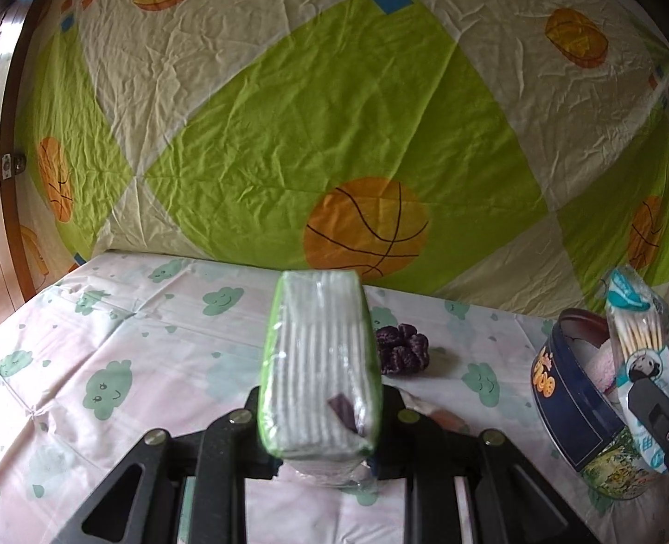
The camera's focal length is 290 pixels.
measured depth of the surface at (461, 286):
38 centimetres
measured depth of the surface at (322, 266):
37 centimetres
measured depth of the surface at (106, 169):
30 centimetres
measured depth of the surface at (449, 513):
4 centimetres
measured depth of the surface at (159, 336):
24 centimetres
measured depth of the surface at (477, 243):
34 centimetres
